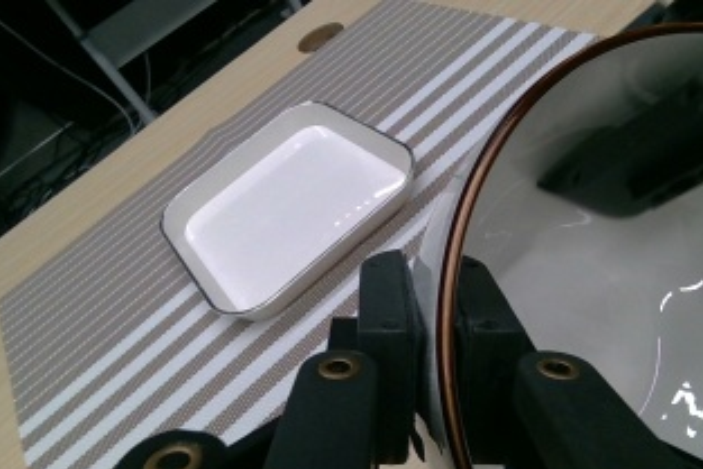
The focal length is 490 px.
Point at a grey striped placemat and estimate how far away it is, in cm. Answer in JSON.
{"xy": [133, 364], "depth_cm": 30.0}
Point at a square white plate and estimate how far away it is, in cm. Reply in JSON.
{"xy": [288, 200], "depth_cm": 33.9}
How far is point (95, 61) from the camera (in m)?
1.768
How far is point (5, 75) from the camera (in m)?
1.726
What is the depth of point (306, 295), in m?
0.284
